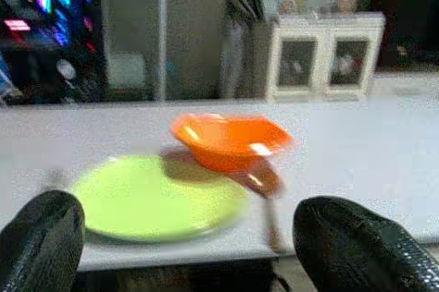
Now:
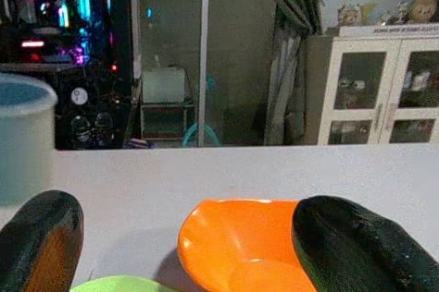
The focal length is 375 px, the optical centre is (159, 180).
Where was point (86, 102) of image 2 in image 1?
[71, 71]
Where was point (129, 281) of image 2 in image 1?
[141, 158]
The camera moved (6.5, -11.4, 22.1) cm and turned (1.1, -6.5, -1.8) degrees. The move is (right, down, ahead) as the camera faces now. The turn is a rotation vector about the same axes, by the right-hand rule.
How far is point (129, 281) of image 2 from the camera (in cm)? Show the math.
Match in image 1: (141, 158)
Lens distortion: small
Without the rotation = (141, 158) rotated by (-1.1, 6.5, 1.8) degrees = (184, 165)
Disparity in y = 165 - 281 = -116 px
Pixels from centre = 165 - 180 = -15 px
Depth = (focal length * move down - pixels from centre * move ahead) / disparity = (375 * (-11.4) - (-15) * 22.1) / (-116) = (-4275 - (-331.5)) / (-116) = -3943.5 / (-116) = 34.0 cm
